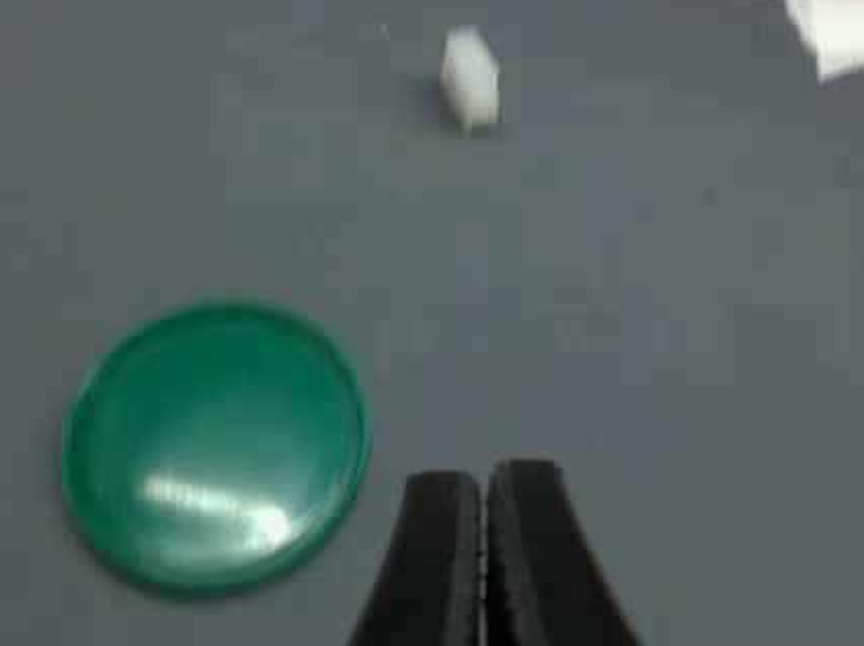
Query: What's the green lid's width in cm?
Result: 8.5
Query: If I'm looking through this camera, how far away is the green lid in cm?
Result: 35.8
